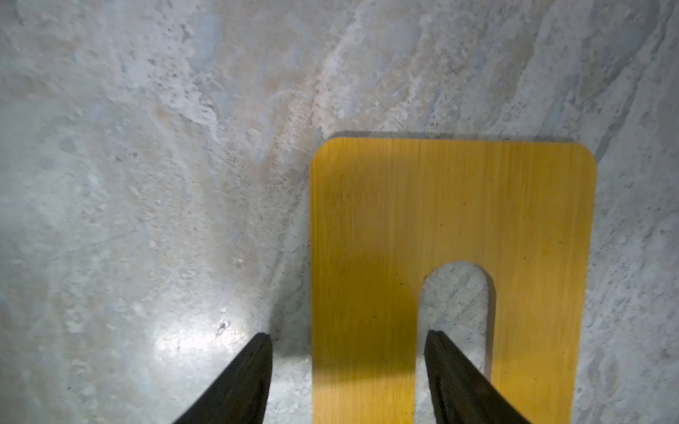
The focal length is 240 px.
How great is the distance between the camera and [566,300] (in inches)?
4.38

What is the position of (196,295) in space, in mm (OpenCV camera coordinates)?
(-60, 32, 95)

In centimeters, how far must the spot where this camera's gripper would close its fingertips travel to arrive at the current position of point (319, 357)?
1.5

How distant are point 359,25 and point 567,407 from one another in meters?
0.193

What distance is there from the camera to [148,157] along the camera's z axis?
0.087 m

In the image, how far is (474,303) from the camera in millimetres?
113

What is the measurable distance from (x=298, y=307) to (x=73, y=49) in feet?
0.382

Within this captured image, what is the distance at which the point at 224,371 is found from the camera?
2.92 inches

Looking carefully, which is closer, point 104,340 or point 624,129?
point 104,340

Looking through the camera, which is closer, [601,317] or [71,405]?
[71,405]

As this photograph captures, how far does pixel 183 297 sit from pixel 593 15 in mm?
208

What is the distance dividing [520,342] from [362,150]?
0.364 ft

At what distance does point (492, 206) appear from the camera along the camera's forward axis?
0.101 meters

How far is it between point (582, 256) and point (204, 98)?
6.78 inches

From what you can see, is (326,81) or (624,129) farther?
(624,129)

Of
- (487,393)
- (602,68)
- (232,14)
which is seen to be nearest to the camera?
(487,393)

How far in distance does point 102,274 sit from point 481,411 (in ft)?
0.433

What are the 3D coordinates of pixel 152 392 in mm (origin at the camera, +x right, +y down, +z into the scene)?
(-79, 70, 98)

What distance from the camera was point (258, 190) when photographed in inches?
3.69

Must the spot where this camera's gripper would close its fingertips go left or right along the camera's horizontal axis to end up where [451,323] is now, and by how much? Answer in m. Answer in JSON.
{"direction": "right", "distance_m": 0.050}

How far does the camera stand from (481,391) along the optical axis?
0.066 metres

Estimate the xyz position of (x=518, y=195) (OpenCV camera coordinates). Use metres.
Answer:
(0.074, -0.005, 0.102)

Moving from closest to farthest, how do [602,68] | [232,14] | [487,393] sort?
[487,393] → [232,14] → [602,68]

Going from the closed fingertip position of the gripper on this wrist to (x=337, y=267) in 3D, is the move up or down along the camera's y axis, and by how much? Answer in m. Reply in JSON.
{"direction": "up", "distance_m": 0.029}

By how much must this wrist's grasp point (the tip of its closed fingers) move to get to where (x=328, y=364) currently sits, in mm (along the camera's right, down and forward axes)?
(-8, 11, 6)

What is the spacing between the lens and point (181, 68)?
8.5cm

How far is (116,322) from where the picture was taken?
3.64 inches
